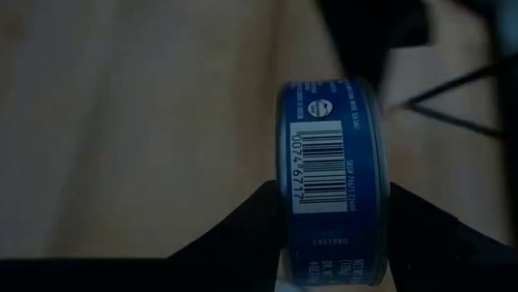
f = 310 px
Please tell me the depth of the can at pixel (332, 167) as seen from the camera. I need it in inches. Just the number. 3.5
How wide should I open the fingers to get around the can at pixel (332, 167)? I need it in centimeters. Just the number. 3.1
